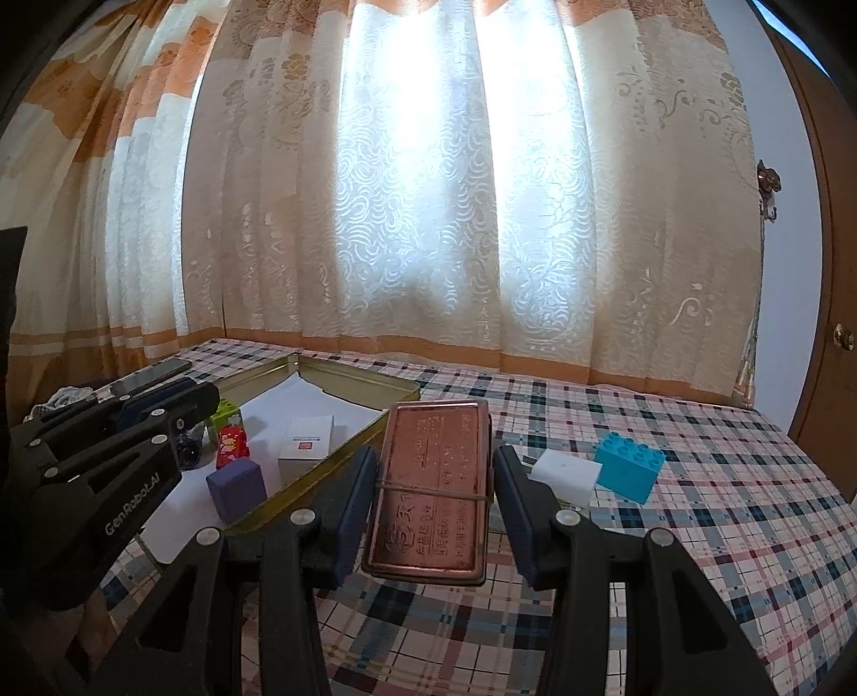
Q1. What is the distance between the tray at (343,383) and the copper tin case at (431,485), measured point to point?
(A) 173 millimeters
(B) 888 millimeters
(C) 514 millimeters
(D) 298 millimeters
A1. D

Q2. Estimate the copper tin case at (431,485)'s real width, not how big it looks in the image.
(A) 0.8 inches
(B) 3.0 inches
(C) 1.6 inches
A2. C

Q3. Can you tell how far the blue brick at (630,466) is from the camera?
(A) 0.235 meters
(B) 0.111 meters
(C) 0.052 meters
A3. A

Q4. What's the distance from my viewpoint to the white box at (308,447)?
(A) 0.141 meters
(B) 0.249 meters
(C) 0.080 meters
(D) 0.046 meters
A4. B

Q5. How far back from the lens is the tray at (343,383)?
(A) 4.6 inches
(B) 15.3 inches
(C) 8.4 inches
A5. B

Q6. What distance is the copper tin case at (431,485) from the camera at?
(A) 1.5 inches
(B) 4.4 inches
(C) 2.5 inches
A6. B

